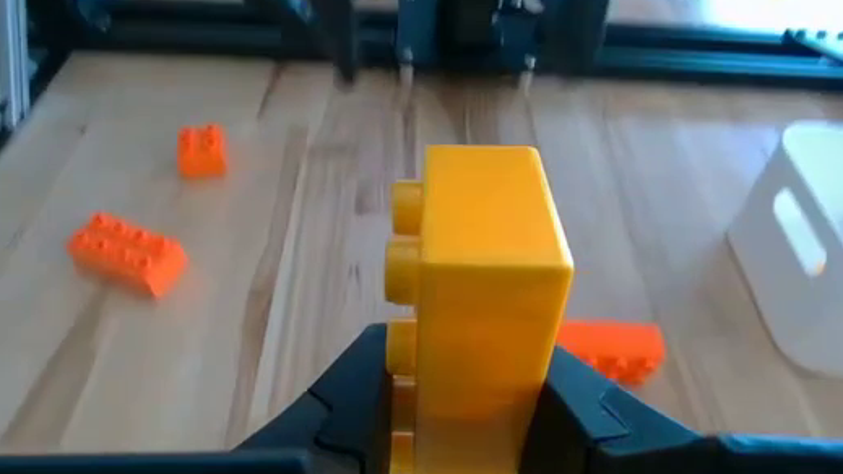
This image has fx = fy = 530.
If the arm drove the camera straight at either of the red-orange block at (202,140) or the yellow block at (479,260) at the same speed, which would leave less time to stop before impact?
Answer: The yellow block
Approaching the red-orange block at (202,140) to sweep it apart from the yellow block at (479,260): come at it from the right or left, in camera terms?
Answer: Right
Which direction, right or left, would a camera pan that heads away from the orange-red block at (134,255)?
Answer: Right
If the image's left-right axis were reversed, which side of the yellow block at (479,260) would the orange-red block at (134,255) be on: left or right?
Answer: Right
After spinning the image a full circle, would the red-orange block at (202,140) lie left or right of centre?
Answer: Left
